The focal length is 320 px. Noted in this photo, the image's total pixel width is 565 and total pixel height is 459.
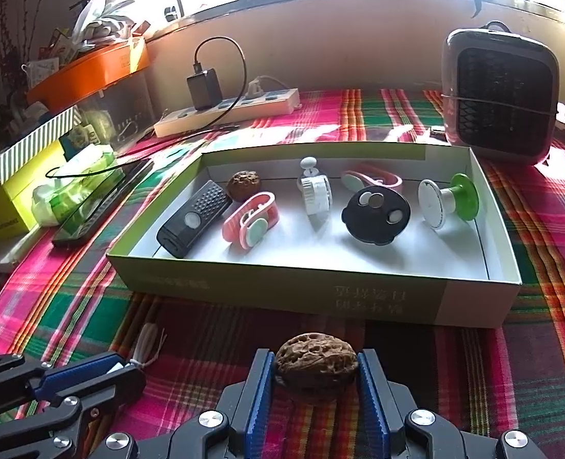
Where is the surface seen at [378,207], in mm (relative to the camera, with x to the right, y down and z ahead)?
(60, -14, 191)

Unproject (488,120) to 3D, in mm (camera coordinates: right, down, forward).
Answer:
(188, -112, 239)

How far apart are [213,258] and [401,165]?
16.5cm

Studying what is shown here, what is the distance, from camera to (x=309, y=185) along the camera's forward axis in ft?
0.725

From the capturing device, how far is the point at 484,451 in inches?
2.12

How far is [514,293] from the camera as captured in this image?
0.369 ft

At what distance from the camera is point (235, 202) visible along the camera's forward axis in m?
0.272

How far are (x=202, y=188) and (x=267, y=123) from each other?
23.7 cm

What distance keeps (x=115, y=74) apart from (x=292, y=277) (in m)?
0.588

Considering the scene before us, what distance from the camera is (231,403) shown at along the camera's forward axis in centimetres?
8.3

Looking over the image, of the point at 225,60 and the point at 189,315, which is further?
the point at 225,60

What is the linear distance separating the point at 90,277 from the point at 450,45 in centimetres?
38.8

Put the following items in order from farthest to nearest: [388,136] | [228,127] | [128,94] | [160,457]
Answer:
[128,94] > [228,127] > [388,136] > [160,457]

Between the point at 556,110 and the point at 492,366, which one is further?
the point at 556,110

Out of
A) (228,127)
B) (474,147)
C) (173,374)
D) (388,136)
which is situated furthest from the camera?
(228,127)

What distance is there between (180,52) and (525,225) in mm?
700

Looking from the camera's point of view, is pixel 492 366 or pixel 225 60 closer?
pixel 492 366

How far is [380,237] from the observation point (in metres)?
0.188

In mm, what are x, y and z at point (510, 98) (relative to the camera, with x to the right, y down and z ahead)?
(200, -131, 216)

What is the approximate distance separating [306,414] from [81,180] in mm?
414

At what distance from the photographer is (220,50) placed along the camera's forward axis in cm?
58.2

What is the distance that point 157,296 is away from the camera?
0.668 feet

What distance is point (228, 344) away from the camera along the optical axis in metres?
0.162
